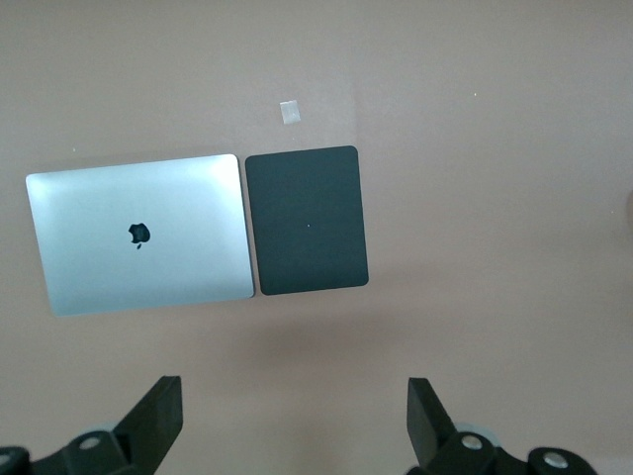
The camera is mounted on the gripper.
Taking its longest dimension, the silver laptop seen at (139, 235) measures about 30.9 cm.
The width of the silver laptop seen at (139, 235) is 20.8 cm.
